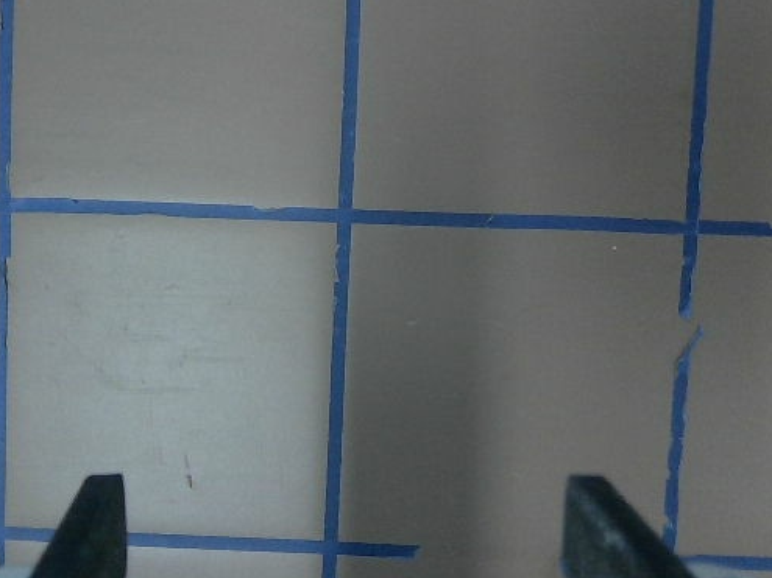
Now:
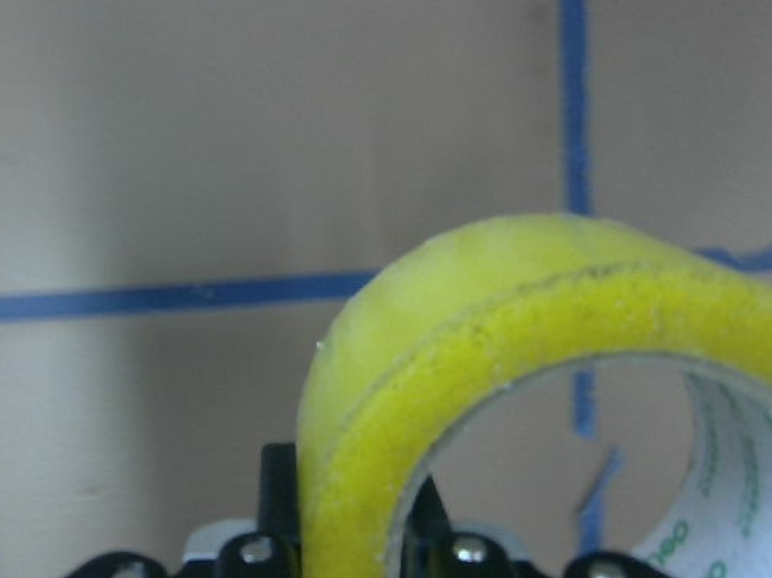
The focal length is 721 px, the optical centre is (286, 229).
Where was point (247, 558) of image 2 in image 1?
on the gripper
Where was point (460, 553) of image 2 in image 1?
on the gripper
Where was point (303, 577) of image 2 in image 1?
moved
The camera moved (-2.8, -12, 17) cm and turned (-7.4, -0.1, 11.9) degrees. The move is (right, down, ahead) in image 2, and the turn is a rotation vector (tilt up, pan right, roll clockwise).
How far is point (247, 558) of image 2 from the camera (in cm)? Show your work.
In image 1: it moves with the camera, so can't triangulate
Estimated depth ≈ 11.2 cm
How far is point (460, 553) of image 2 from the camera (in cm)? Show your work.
In image 1: it moves with the camera, so can't triangulate
Estimated depth ≈ 11.2 cm
